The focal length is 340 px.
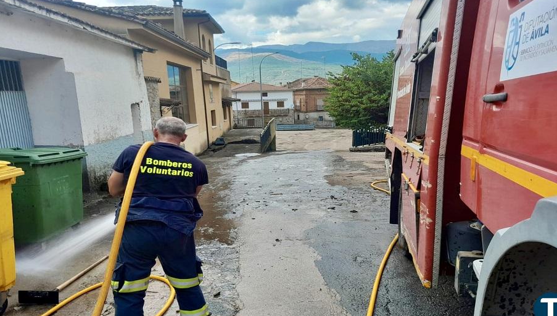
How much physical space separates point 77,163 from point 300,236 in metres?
3.22

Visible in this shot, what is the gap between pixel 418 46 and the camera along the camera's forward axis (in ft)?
10.4

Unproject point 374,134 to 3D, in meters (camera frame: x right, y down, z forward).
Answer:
(6.16, -1.53, 21.80)

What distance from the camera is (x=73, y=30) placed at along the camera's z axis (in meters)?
6.78

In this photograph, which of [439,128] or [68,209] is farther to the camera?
[68,209]

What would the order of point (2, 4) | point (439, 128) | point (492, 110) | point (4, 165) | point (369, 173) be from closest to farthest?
point (492, 110)
point (439, 128)
point (4, 165)
point (2, 4)
point (369, 173)

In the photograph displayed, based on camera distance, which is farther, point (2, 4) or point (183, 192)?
point (2, 4)

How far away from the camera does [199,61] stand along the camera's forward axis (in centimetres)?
1903

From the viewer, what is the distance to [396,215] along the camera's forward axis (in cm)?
455

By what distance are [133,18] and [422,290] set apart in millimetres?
11126

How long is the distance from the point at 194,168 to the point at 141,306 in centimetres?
99

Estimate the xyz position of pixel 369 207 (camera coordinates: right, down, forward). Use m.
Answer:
(1.64, 0.89, 6.06)

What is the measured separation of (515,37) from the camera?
142 cm

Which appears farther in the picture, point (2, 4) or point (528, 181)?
point (2, 4)

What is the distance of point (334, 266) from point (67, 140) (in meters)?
5.83

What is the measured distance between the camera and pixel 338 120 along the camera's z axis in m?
22.1

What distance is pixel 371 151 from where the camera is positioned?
1696 cm

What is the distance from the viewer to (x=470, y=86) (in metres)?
1.86

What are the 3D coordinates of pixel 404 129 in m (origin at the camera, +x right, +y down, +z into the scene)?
(1.38, -0.31, 3.70)

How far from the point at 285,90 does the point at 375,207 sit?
4816cm

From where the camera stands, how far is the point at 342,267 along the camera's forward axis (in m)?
3.76

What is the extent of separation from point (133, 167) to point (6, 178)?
1.44m

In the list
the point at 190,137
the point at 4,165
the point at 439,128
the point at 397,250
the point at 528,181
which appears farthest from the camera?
the point at 190,137
